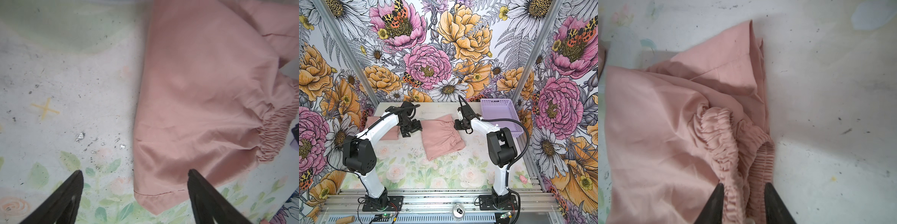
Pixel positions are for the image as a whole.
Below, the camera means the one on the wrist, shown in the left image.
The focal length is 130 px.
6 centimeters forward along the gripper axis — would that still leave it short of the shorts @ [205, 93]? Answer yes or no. Yes.
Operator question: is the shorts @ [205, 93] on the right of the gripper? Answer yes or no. Yes.
